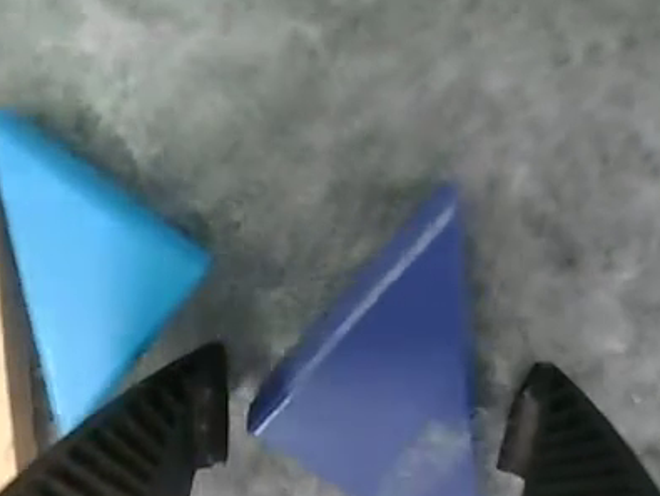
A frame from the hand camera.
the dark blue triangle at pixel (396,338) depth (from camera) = 0.111 meters
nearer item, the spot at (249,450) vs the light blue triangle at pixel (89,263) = The light blue triangle at pixel (89,263)
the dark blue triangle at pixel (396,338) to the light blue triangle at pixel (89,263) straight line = 0.045 meters
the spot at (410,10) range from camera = 0.099 meters
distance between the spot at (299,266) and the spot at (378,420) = 0.026 meters
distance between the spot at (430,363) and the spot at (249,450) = 0.036 meters
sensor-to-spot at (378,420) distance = 0.116 meters
